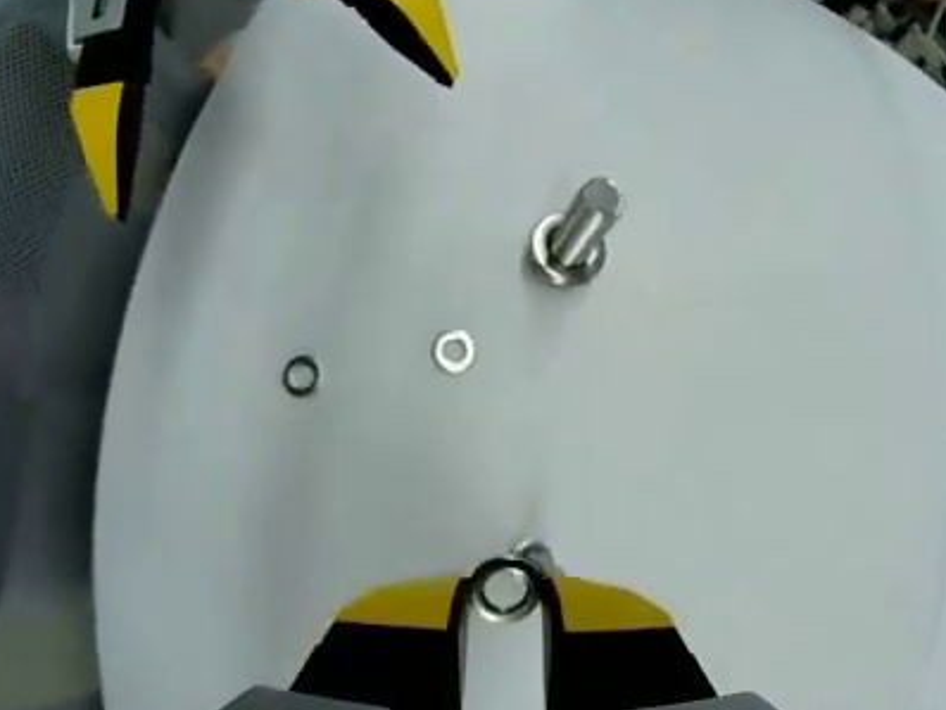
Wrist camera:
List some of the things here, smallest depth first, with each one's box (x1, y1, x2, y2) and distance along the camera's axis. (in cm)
- silver metal bolt: [528, 178, 623, 287], 21.4 cm
- dark metal ring: [283, 354, 321, 397], 22.1 cm
- silver metal washer: [530, 211, 606, 287], 22.7 cm
- silver metal washer: [433, 330, 475, 375], 23.1 cm

